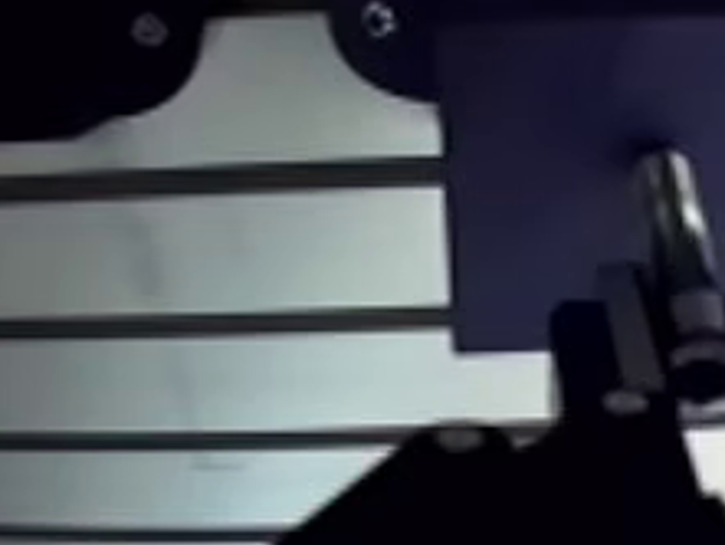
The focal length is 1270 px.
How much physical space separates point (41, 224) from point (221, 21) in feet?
0.26

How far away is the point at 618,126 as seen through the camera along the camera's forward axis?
0.20 m

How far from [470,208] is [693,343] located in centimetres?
5.9

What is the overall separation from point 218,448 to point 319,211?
10.2 centimetres

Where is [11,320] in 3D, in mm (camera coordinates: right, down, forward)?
(-99, 14, 348)

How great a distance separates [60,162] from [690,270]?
0.574ft

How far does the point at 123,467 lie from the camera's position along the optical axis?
384mm

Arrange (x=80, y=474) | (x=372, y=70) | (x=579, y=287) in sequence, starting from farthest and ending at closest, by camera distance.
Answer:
1. (x=80, y=474)
2. (x=372, y=70)
3. (x=579, y=287)

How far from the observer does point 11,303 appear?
1.102 ft

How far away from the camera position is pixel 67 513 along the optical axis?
403mm

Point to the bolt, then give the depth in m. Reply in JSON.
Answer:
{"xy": [674, 234], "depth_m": 0.183}

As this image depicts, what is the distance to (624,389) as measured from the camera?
5.48 inches

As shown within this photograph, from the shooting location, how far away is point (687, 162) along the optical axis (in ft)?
0.66

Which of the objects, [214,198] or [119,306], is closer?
[214,198]

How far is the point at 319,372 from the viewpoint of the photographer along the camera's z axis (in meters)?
0.35

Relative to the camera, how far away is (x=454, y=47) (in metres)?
0.19

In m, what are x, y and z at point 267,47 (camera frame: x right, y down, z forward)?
(-0.021, -0.050, 0.276)

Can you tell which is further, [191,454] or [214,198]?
[191,454]
